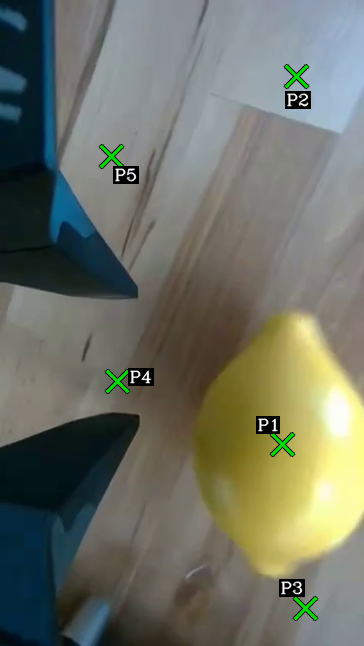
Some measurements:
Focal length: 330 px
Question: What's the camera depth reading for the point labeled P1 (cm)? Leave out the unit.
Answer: 7.3

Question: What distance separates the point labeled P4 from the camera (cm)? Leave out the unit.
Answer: 12.4

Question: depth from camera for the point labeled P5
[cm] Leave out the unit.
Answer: 12.1

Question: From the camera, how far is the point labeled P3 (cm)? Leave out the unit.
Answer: 11.0

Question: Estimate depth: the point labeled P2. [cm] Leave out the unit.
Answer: 10.5

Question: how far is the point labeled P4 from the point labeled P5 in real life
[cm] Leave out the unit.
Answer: 8.4

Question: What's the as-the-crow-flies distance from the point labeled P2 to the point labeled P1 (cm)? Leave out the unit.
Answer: 11.3

